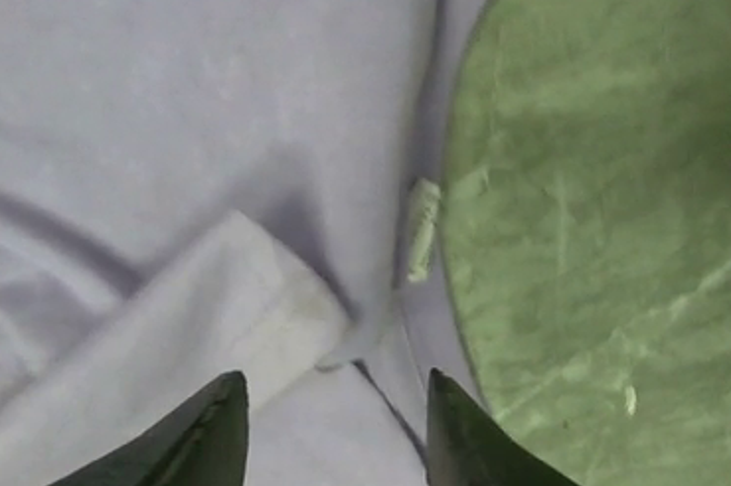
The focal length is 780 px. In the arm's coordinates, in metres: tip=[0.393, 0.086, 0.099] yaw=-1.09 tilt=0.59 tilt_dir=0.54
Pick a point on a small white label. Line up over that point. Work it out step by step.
Small white label: at (423, 230)
Where the gripper would land: (358, 282)
Gap right in the picture ≈ 0.019 m
Gap up in the picture ≈ 0.015 m
Picture right, in the arm's axes = (cos(yaw), sin(yaw)) = (cos(-1.09), sin(-1.09)) = (0.462, -0.887)
Picture up, in the arm's axes = (-sin(yaw), cos(yaw)) = (0.887, 0.462)
Move = gap right × picture right + gap up × picture up = 0.019 × (0.462, -0.887) + 0.015 × (0.887, 0.462) = (0.022, -0.010) m
New position = tip + move = (0.393, 0.086) + (0.022, -0.010) = (0.415, 0.076) m
Length of the move = √(0.022² + (-0.010)²) = 0.024 m
Lined up already (within 0.02 m)? 0.024 ≥ 0.02, so no
